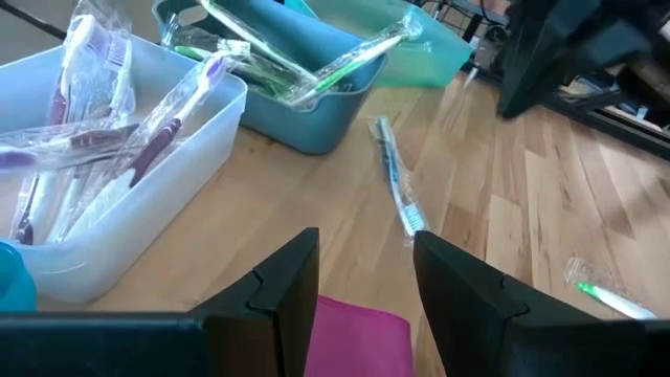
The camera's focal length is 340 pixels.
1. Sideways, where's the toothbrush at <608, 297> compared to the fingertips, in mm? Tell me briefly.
Something like 233 mm right.
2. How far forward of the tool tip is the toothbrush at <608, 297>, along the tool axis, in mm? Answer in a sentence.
That'd be 154 mm.
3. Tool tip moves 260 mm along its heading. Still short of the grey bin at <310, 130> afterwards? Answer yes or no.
No
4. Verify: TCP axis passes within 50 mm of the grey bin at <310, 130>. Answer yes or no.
Yes
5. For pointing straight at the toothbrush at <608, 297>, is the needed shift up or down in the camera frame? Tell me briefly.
Looks like down.
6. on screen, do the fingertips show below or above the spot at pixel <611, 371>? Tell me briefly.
In the image, the fingertips are above the spot at pixel <611, 371>.
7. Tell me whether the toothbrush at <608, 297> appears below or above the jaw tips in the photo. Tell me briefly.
The toothbrush at <608, 297> appears below the jaw tips in the photo.
